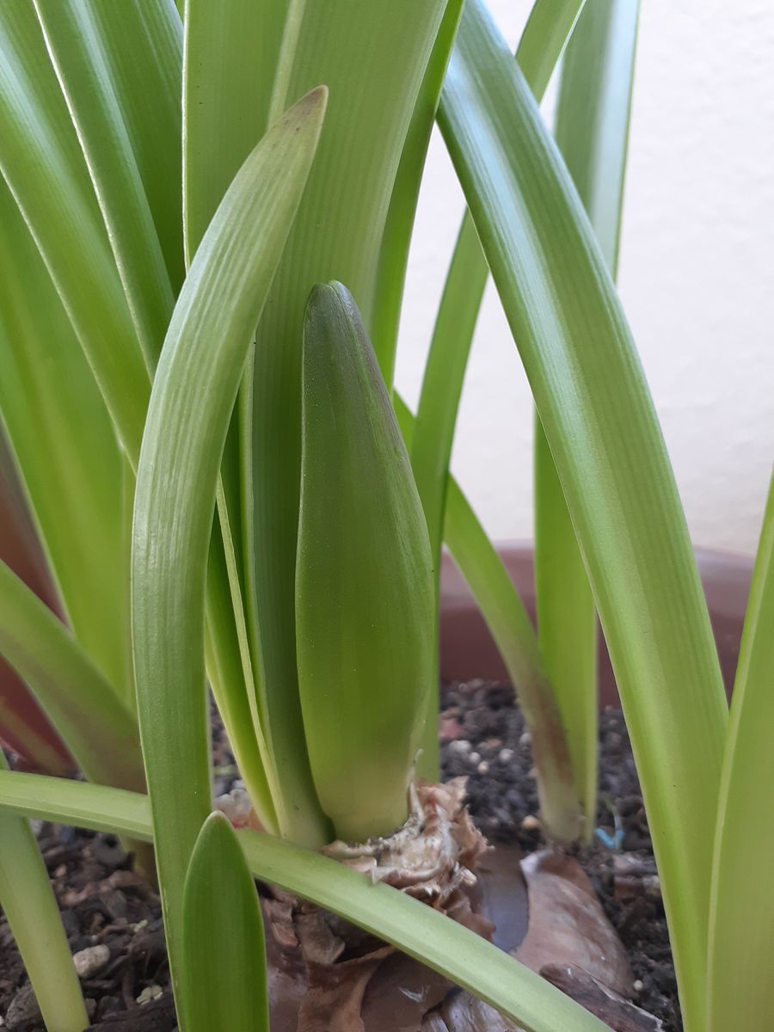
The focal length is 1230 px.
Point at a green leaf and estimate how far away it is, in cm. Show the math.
Position in the image: (194, 483)
Endpoints: (175, 985), (311, 93)
Size in pixels = √((311 - 175)² + (985 - 93)²) = 902 px
Actual size ≈ 16.2 cm
Depth = focal length · actual size / size in pixels = 1230 · 16.2 / 902 = 22.1 cm
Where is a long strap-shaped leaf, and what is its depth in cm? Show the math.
Position in the image: (598, 463)
Endpoints: (476, 0), (700, 1026)
Size in pixels = √((700 - 476)² + (1026 - 0)²) = 1050 px
Actual size ≈ 22.0 cm
Depth = focal length · actual size / size in pixels = 1230 · 22.0 / 1050 = 25.8 cm
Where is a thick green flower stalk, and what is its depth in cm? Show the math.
Position in the image: (357, 581)
Endpoints: (336, 284), (373, 832)
Size in pixels = √((373 - 336)² + (832 - 284)²) = 549 px
Actual size ≈ 11.6 cm
Depth = focal length · actual size / size in pixels = 1230 · 11.6 / 549 = 26.0 cm
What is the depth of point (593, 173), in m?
0.341
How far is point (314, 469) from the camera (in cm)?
25.2
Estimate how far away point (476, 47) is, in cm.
28.0
